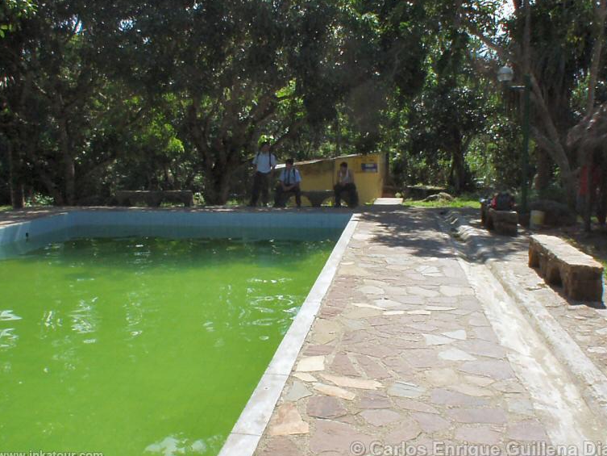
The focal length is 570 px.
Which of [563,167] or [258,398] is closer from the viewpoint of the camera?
[258,398]

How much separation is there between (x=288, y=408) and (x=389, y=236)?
22.3 ft

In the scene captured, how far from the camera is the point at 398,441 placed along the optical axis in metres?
3.09

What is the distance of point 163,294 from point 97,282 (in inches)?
51.8

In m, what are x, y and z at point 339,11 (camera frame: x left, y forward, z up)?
(-0.95, 14.88, 5.67)

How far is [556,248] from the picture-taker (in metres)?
6.48

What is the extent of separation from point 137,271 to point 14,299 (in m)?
2.03

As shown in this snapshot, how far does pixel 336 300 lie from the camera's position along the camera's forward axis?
5.68 metres

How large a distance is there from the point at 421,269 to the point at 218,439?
13.2 ft

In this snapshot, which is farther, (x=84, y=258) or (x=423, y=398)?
(x=84, y=258)

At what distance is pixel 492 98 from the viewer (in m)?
21.0

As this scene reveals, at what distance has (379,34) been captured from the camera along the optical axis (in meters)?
15.5

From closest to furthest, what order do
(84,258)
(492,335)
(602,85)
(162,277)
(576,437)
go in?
(576,437) < (492,335) < (162,277) < (84,258) < (602,85)

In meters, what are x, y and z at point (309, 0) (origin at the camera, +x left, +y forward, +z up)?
(-0.15, 14.90, 5.97)

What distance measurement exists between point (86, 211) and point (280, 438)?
1284cm

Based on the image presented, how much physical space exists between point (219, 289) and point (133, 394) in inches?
135

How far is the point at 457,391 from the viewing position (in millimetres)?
3712

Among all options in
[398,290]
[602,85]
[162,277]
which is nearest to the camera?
[398,290]

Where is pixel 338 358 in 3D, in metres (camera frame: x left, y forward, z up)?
(-0.26, 4.23, -0.97)

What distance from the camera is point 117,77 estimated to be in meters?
15.4

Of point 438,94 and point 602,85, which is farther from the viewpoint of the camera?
point 438,94

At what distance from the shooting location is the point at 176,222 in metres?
14.3

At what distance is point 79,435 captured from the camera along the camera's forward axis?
400 centimetres
